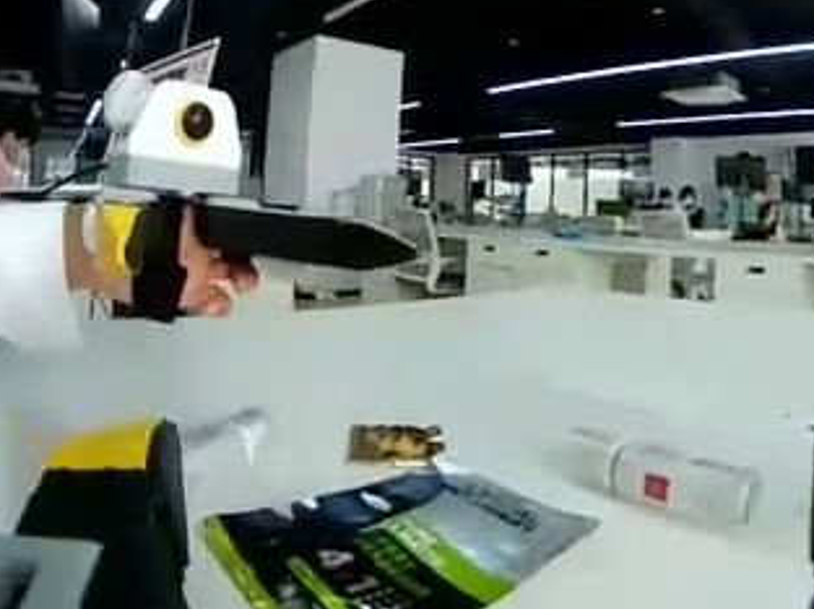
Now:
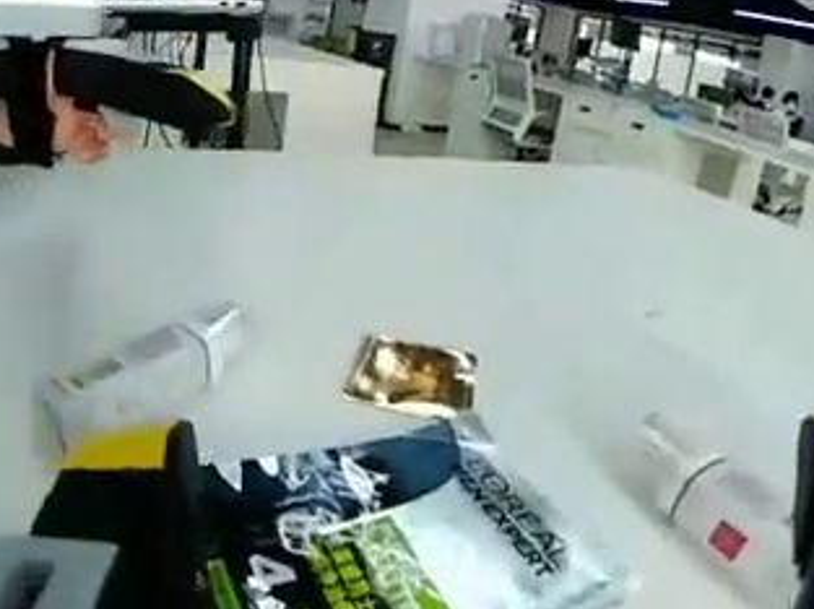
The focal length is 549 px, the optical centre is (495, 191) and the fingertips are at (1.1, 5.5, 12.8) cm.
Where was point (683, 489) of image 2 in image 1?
[613, 465]
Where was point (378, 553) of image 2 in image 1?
[406, 536]
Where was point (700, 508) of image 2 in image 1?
[631, 474]
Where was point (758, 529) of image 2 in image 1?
[675, 471]
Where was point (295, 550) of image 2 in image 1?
[348, 543]
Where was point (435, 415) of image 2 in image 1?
[416, 465]
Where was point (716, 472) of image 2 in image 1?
[636, 447]
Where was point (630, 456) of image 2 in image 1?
[574, 461]
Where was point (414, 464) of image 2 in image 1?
[413, 488]
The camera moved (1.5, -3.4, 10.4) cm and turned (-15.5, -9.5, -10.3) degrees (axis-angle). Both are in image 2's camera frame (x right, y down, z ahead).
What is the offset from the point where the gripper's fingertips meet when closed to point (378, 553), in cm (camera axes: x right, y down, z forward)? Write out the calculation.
Same point in image 1: (406, 536)
Lens distortion: noticeable, but triangulation still works here
Corrected for the turn = (406, 536) rotated by (15.5, 9.5, 10.3) degrees = (463, 341)
Shift in y = 341 - 553 = -212 px
Pixels from centre = 341 - 191 = 150 px
Depth = (focal length · move down - pixels from centre · move ahead) / shift = (549 · (-3.4) - 150 · 10.4) / (-212) = (-1866.6 - 1560) / (-212) = -3426.6 / (-212) = 16.2 cm
Right of the camera ≈ -4.2 cm
Down from the camera ≈ 12.9 cm
From the fingertips = (right, down, depth) - fingertips = (-4.2, 12.9, 16.2) - (1.1, 5.5, 12.8) = (-5.3, 7.4, 3.4) cm
Would closing now pinch that exact spot? no
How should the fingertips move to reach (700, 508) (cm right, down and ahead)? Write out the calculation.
Same point in image 1: (631, 474)
Lens distortion: too large to triangulate
Estimated depth ≈ 18.3 cm
Right of the camera ≈ 8.3 cm
Down from the camera ≈ 12.8 cm
From the fingertips = (right, down, depth) - fingertips = (8.3, 12.8, 18.3) - (1.1, 5.5, 12.8) = (7.2, 7.3, 5.5) cm
Would closing now pinch that exact spot? no
